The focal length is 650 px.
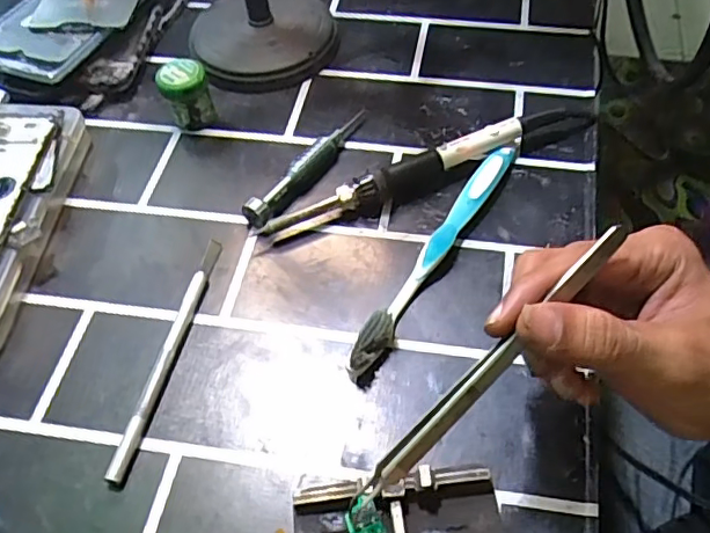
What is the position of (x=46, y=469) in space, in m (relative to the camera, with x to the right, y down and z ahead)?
(-0.145, 0.096, 0.314)

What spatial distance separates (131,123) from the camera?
0.448m

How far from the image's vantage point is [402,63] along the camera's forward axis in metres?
0.474

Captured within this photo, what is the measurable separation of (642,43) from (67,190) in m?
1.541

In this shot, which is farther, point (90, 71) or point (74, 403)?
point (90, 71)

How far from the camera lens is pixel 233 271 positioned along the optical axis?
374 millimetres

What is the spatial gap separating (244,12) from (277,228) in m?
0.187

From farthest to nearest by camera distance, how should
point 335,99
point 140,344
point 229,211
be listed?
point 335,99 → point 229,211 → point 140,344

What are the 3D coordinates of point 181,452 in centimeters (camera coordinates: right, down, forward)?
(-8.3, 8.9, 31.3)

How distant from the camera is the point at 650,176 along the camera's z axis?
1381mm

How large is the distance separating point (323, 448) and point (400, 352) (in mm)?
63

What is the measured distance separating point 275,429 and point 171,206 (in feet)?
0.534

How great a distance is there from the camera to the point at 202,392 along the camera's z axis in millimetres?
332

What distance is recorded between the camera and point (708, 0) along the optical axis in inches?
75.59

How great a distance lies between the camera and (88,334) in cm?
35.8

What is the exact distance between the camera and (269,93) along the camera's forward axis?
456 mm

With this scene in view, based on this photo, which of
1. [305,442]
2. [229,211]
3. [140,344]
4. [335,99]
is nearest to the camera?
[305,442]

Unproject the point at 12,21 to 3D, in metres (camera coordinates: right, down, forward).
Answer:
(-0.244, -0.175, 0.474)

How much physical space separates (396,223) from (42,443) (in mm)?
218

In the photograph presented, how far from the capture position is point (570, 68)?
47.6 cm

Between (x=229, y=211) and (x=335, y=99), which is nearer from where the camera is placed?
(x=229, y=211)

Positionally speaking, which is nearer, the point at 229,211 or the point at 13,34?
the point at 229,211

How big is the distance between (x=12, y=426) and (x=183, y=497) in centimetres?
9.8
